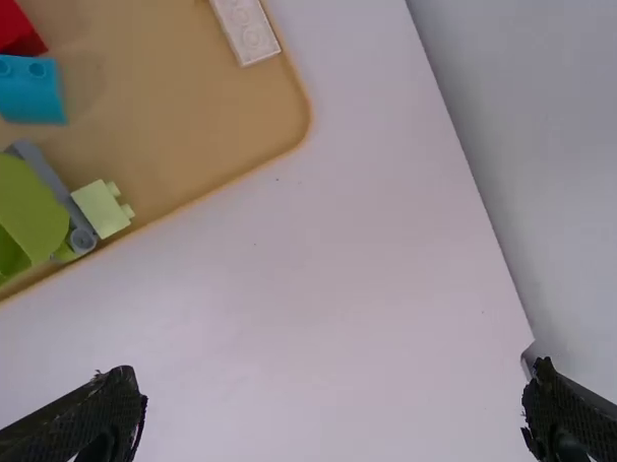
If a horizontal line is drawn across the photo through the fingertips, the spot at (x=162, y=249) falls above it.
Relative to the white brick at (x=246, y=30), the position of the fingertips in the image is lower.
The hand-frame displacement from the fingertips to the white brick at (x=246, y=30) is 6.0cm left, 8.8cm up and 25.6cm forward.
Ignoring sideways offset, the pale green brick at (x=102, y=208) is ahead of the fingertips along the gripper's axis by 15.5cm.
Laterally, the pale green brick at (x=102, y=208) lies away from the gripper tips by 13.8cm left.
